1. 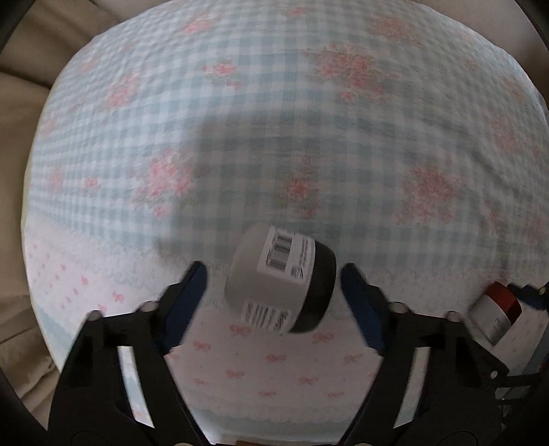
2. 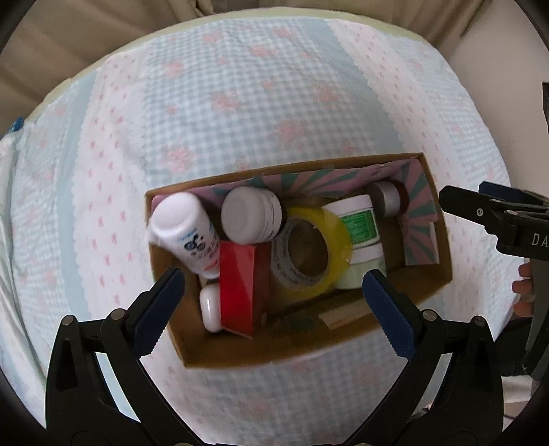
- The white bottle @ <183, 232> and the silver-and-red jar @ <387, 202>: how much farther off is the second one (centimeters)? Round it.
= 8
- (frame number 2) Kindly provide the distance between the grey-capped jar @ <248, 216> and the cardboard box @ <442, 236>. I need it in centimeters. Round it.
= 23
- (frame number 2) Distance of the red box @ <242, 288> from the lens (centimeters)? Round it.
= 20
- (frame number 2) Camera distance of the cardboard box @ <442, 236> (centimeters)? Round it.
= 19
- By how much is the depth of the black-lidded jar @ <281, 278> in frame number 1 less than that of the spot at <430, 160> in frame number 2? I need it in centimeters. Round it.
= 23
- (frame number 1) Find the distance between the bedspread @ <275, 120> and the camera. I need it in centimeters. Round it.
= 14
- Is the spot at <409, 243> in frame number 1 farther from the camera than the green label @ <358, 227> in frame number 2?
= no
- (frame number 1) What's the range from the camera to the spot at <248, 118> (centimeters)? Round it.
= 14
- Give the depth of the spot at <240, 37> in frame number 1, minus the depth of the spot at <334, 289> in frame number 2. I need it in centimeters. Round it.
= -11
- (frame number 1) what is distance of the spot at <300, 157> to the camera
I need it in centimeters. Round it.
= 13
